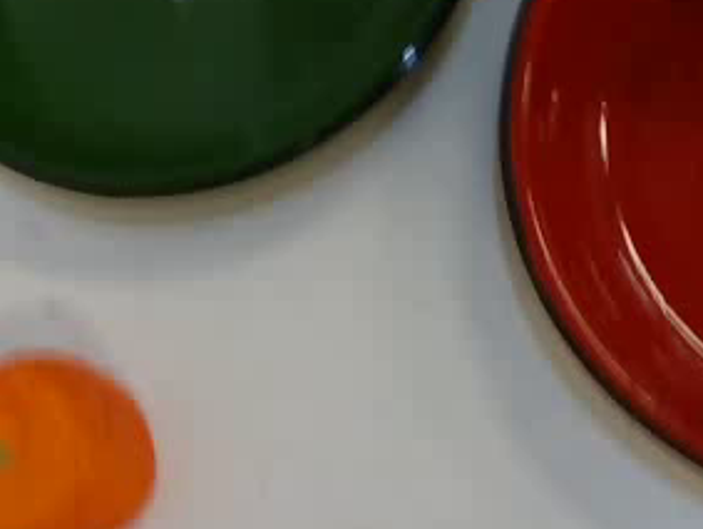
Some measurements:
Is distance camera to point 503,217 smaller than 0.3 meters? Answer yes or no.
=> no
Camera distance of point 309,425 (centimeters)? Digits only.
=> 48.5
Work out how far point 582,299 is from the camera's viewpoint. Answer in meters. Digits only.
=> 0.441
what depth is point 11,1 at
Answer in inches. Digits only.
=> 21.7
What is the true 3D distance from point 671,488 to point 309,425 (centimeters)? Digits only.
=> 11.7
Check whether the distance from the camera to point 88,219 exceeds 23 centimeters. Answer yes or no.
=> yes
